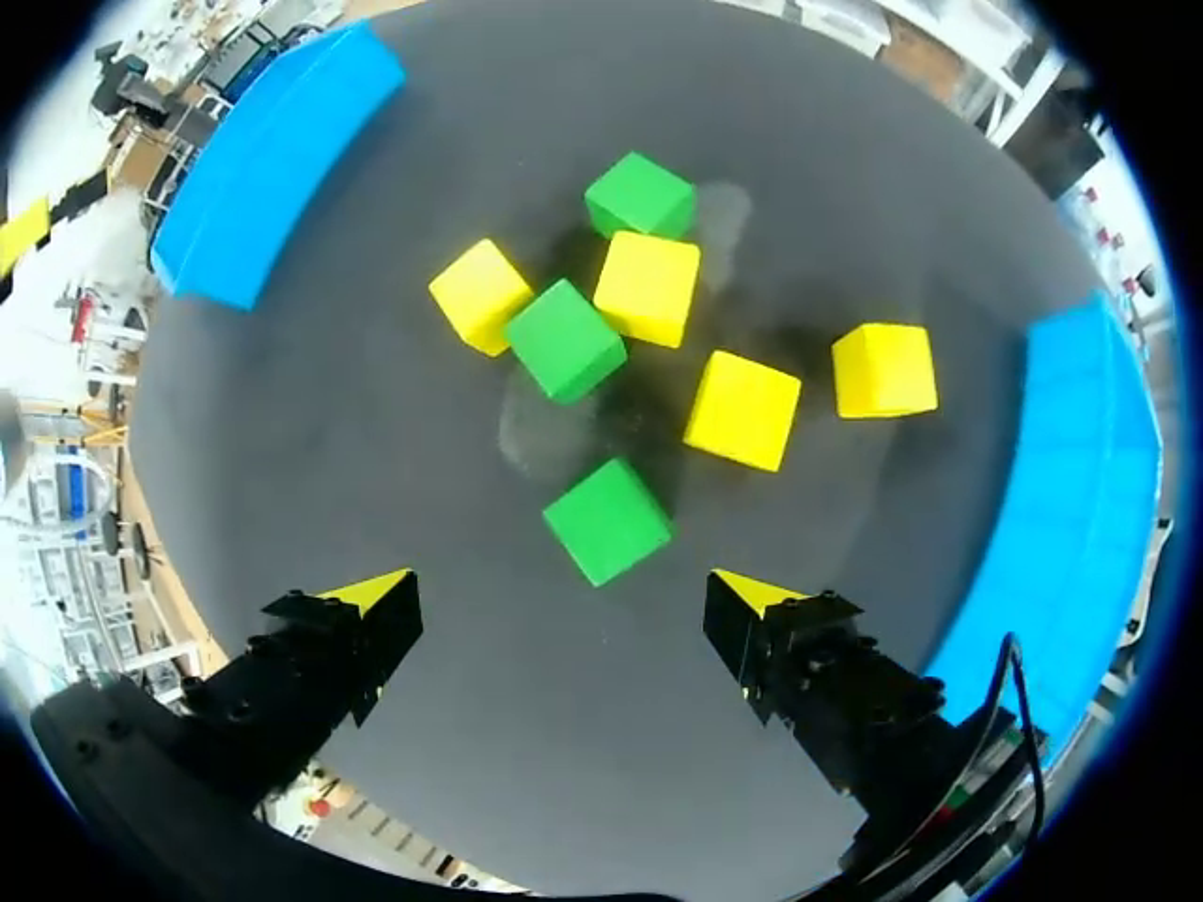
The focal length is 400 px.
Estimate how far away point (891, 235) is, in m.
0.12
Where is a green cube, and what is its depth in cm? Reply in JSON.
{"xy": [562, 341], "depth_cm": 12.3}
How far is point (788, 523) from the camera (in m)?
0.13
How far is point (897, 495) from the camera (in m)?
0.12
